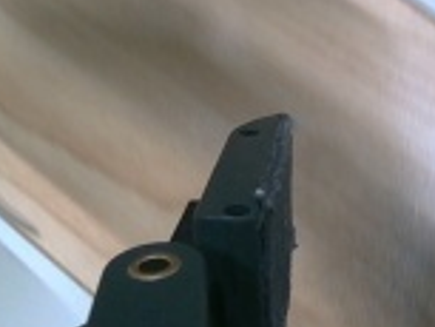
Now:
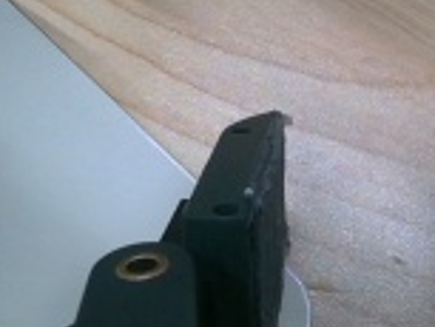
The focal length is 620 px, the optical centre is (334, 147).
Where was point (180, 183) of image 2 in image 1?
out of view
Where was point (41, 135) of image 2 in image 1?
out of view
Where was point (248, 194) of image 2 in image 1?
on the gripper
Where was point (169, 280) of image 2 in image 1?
on the gripper
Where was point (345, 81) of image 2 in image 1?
out of view
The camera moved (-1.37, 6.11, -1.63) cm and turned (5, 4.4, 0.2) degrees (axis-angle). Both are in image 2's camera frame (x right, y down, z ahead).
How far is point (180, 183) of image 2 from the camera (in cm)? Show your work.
Match in image 1: out of view, so can't triangulate
Depth ≈ 11.5 cm
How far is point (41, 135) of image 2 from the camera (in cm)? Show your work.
Match in image 1: out of view, so can't triangulate
Depth ≈ 12.0 cm
